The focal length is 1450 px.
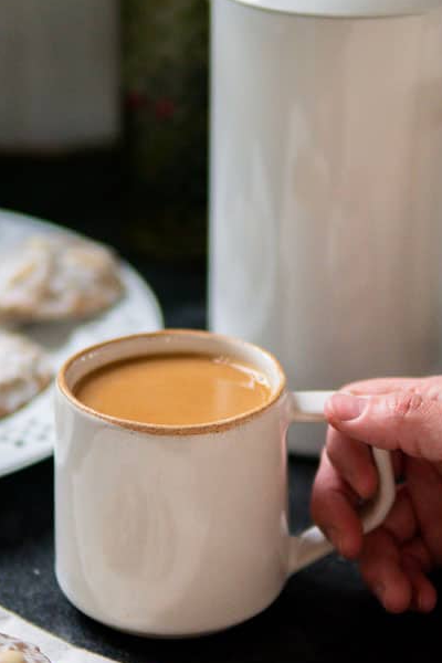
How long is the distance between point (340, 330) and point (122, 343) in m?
0.17

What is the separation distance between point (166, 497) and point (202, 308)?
0.44 metres

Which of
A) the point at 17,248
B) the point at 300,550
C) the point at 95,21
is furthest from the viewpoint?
the point at 95,21

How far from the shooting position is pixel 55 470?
0.77 m

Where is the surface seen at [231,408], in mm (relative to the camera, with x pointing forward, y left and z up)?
(770, -6, -41)

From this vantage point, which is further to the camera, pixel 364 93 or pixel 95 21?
pixel 95 21

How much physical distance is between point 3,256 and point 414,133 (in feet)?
1.11

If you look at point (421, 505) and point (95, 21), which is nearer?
point (421, 505)

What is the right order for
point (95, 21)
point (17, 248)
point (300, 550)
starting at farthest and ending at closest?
point (95, 21), point (17, 248), point (300, 550)

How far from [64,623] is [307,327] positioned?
0.82 feet

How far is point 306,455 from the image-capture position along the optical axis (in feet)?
3.11

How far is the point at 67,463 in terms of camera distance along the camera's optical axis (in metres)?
0.74

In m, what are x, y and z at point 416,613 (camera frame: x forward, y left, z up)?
(0.81, -0.11, -0.16)

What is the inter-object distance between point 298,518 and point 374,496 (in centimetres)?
10

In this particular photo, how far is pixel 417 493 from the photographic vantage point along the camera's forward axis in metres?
0.82

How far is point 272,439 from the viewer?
75 cm

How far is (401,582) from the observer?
31.4 inches

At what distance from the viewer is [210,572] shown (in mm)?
743

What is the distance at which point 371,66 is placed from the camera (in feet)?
2.81

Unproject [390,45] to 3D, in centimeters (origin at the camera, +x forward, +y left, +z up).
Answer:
(85, -10, 17)

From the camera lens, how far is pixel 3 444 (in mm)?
893

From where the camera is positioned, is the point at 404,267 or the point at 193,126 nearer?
the point at 404,267

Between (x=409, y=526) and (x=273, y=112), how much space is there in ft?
0.86
